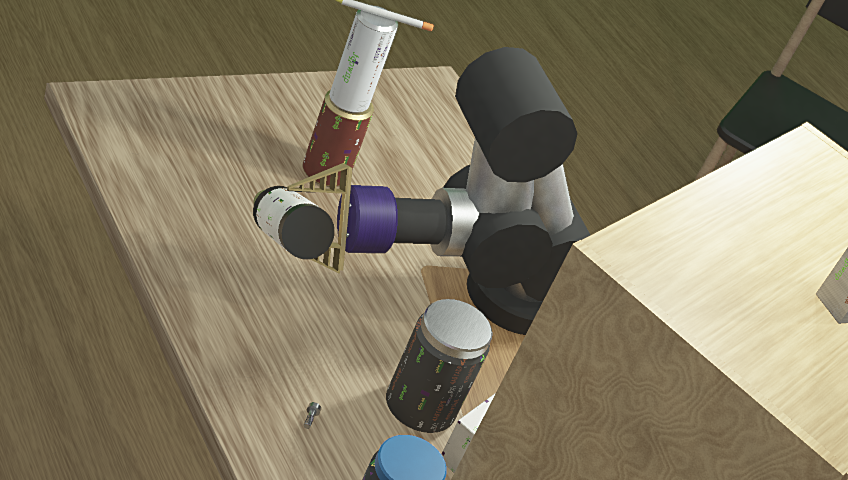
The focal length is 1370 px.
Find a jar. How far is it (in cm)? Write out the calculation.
Location: (439, 365)
Endpoints: (408, 426), (468, 305)
Apparent size = √((468 - 408)² + (426 - 305)²) = 135 px
Physical size ≈ 15.5 cm
Depth = focal length × physical size / apparent size = 1370 × 15.5 / 135 = 157.3 cm
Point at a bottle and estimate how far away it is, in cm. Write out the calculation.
Location: (293, 222)
Endpoints: (278, 242), (306, 199)
Apparent size = √((306 - 278)² + (242 - 199)²) = 51 px
Physical size ≈ 5.5 cm
Depth = focal length × physical size / apparent size = 1370 × 5.5 / 51 = 147.7 cm
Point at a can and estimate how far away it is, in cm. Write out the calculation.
Location: (335, 139)
Endpoints: (313, 130), (360, 146)
Apparent size = √((360 - 313)² + (146 - 130)²) = 50 px
Physical size ≈ 6.5 cm
Depth = focal length × physical size / apparent size = 1370 × 6.5 / 50 = 178.1 cm
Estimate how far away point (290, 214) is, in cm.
143.7
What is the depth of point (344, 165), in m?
1.545
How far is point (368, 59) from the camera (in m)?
1.687
